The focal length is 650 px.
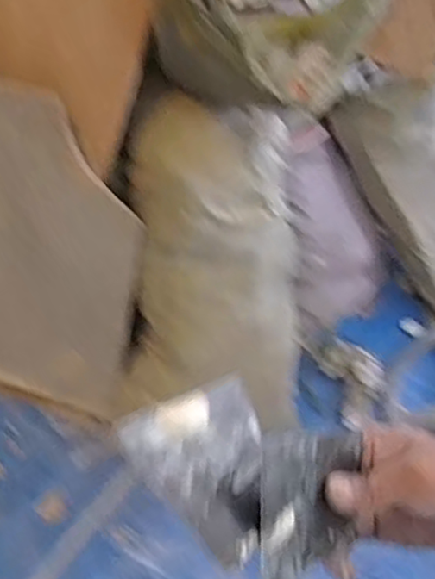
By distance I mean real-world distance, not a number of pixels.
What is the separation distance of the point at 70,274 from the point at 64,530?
606mm

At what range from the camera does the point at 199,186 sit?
48.11 inches

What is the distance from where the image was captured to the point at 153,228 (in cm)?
132.6

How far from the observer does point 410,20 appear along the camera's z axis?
1.383 metres

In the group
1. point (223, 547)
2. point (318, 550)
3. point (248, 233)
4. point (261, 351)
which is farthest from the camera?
point (261, 351)

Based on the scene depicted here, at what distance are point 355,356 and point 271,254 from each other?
0.451 meters

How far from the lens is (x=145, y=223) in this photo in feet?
4.382

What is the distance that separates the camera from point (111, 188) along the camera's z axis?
4.380 ft

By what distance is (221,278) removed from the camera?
1316mm

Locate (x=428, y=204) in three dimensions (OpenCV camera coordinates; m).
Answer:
(0.505, -0.206, 1.623)

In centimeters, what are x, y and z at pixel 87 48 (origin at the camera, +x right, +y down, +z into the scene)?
(-25.6, -47.4, 125.5)

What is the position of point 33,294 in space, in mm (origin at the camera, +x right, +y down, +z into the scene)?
(-437, 11, 1502)

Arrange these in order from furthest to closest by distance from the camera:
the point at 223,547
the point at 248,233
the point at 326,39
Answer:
the point at 248,233
the point at 326,39
the point at 223,547

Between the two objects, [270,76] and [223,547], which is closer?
[223,547]

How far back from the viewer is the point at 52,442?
5.224 feet

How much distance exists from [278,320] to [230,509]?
1.060m

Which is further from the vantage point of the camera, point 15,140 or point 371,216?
point 371,216

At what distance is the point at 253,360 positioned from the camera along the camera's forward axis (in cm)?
142.0

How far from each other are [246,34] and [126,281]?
2.167ft

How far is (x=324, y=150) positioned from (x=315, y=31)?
0.618m

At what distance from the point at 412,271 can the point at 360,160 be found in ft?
1.197

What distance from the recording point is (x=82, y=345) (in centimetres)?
153.3

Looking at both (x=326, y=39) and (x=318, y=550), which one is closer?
(x=318, y=550)
